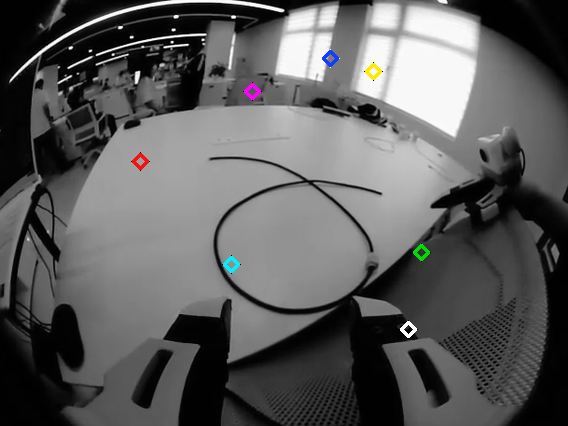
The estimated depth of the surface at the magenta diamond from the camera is 126.2 cm.
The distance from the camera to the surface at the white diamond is 6.4 cm.
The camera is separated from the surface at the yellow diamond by 194.1 cm.
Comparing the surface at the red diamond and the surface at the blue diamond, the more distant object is the surface at the blue diamond.
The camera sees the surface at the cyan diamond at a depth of 27.8 cm.
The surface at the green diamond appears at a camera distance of 31.6 cm.
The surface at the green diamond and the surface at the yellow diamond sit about 272.7 cm from each other.
